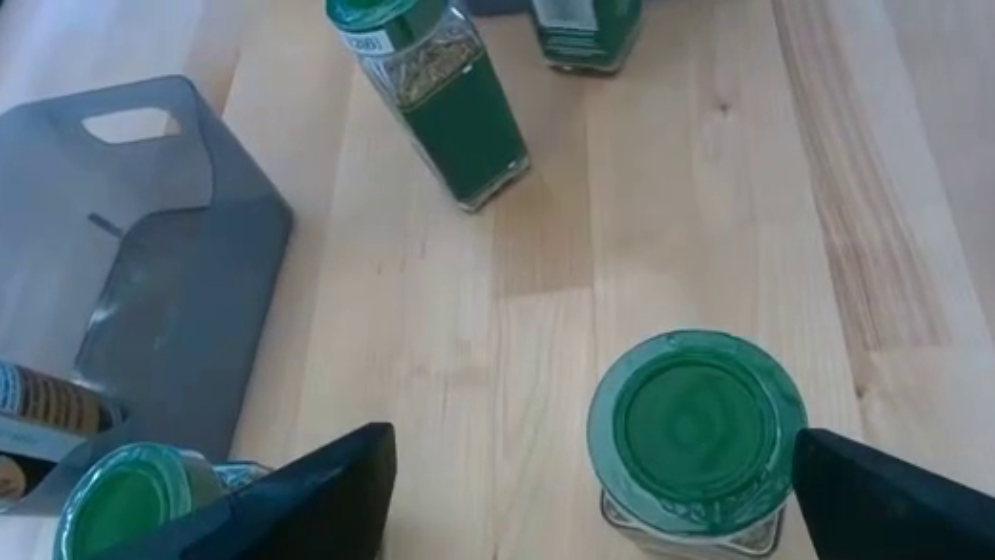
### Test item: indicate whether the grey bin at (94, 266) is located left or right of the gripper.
Left.

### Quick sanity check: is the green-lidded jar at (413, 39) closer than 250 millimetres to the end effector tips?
Yes.

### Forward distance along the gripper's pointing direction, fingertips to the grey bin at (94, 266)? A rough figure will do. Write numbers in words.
Two hundred fifty-one millimetres.

